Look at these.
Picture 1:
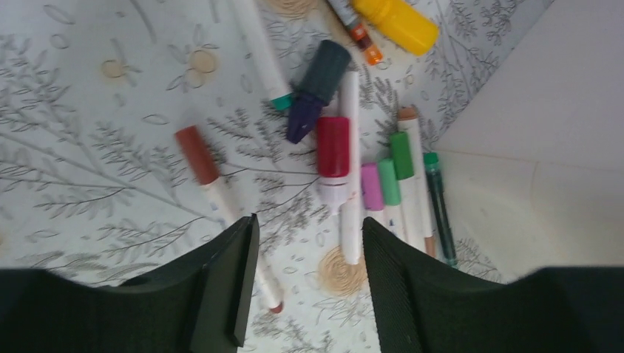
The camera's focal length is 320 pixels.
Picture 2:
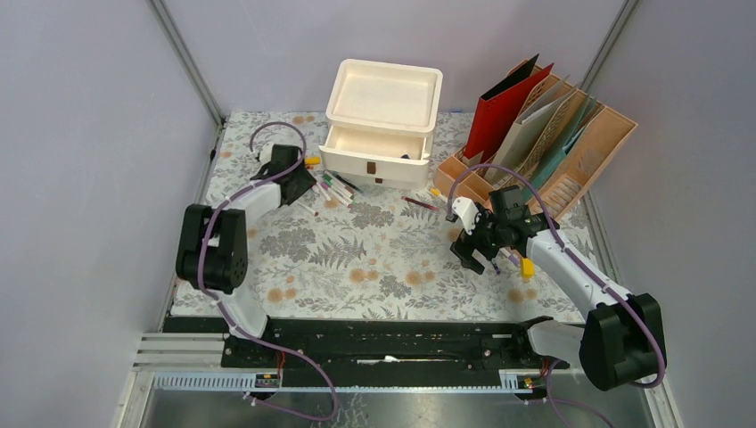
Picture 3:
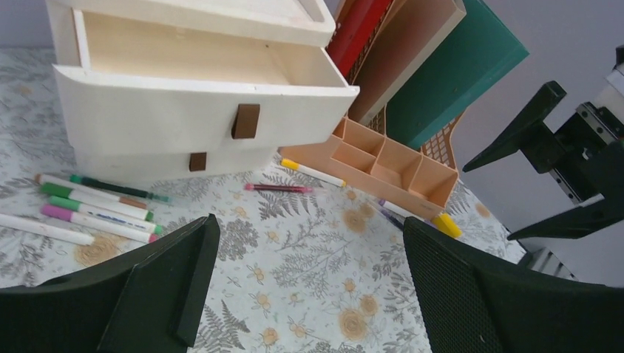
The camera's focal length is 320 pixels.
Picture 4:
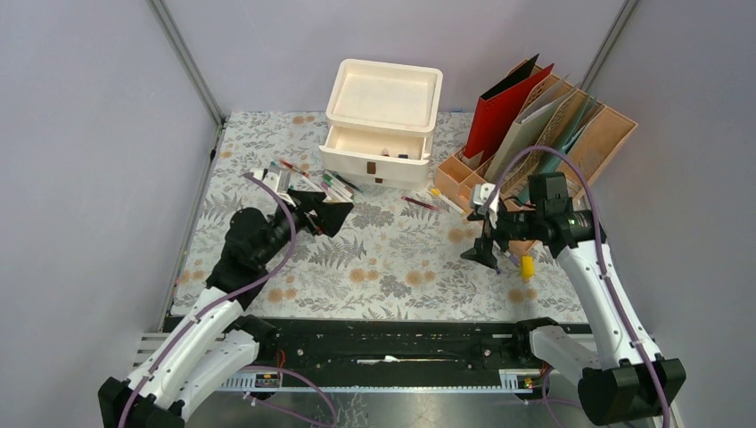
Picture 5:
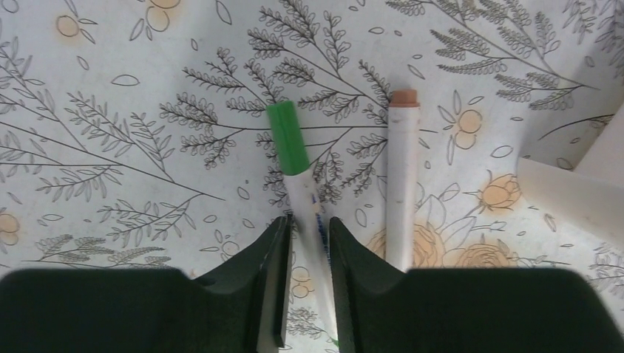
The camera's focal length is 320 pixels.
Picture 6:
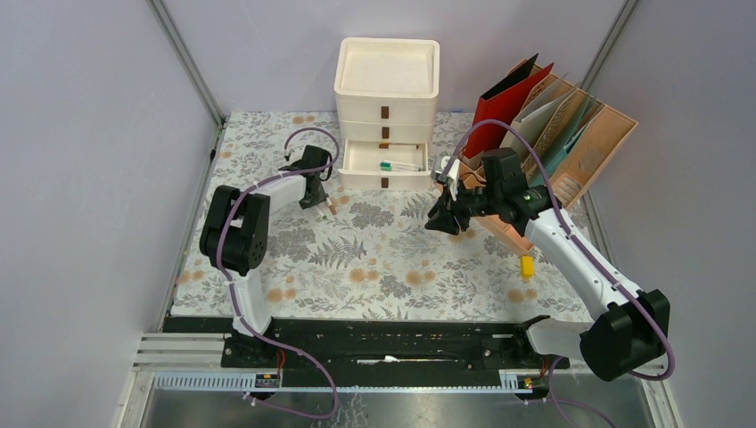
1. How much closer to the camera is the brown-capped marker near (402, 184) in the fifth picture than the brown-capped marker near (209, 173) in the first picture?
2.5 cm.
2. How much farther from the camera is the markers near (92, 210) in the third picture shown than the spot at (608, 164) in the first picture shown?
23.6 cm.
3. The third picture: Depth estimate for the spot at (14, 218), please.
33.5 cm.
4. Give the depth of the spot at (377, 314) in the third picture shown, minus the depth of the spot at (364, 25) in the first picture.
25.3 cm.
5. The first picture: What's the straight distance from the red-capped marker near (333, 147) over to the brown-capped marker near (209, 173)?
7.0 cm.
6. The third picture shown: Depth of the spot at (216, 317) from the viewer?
36.1 cm.
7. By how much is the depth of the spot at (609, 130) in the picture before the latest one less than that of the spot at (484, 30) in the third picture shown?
38.6 cm.
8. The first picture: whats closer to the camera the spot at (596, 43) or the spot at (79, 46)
The spot at (79, 46).
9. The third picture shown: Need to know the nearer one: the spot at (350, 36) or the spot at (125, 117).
The spot at (125, 117).
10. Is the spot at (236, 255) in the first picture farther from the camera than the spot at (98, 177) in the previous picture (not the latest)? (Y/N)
N.
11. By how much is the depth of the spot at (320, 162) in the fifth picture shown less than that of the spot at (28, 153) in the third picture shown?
24.7 cm.
